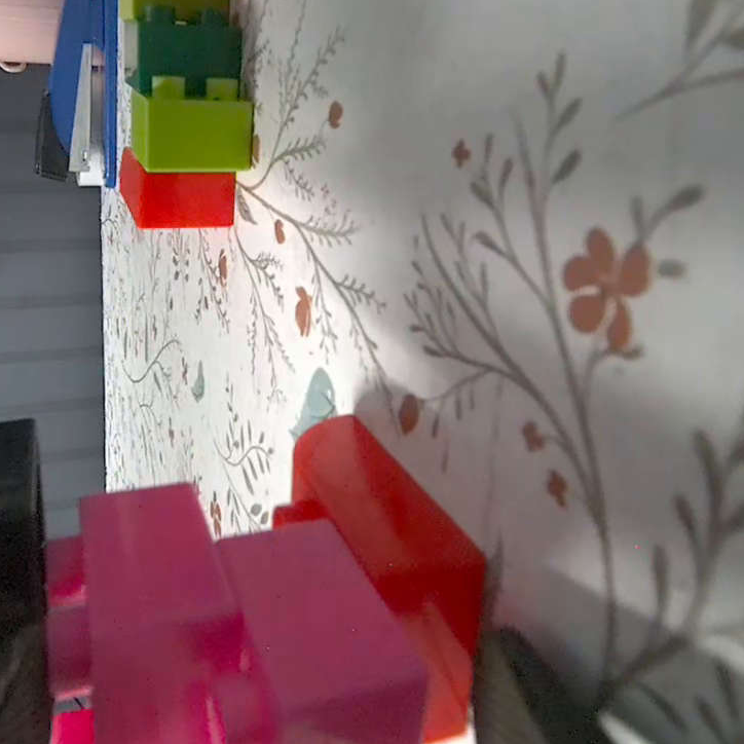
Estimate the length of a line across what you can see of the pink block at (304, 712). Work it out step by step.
Real size ~ 2.6 cm
Opposite edges: (210, 712), (423, 712)
Size in pixels = 423 - 210 = 213 px
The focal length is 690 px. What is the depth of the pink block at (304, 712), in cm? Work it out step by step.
Distance from the camera = focal length * real size / size in pixels = 690 * 2.6 / 213 = 8.4 cm
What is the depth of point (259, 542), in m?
0.104
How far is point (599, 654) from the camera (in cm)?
8.3
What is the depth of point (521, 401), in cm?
9.5
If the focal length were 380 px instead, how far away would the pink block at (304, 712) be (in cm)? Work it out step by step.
Distance from the camera = focal length * real size / size in pixels = 380 * 2.6 / 213 = 4.6 cm
